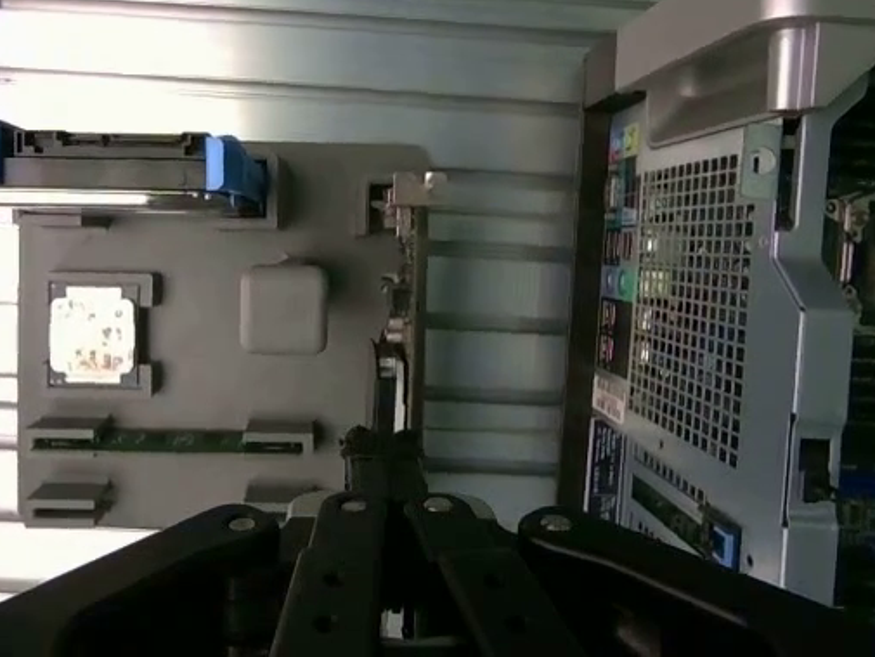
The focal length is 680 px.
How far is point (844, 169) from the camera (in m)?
0.356
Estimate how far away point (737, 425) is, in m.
0.238
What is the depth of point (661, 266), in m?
0.295
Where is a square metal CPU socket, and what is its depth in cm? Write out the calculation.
Position in the image: (96, 309)
Edge pixels: (99, 273), (99, 392)
Apparent span = 392 - 273 = 119 px
Real span: about 6.2 cm
Depth = focal length * real span / apparent span = 680 * 6.2 / 119 = 35.4 cm
